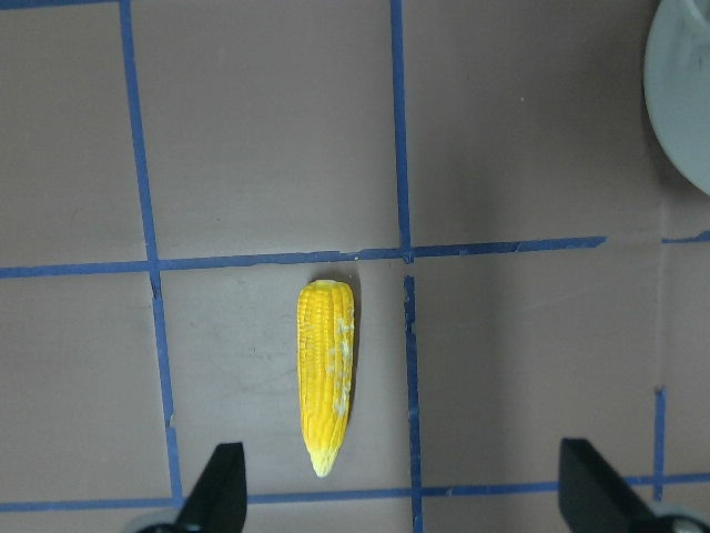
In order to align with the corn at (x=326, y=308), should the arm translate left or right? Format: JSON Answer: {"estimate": "left"}
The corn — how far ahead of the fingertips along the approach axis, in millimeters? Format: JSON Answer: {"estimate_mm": 283}
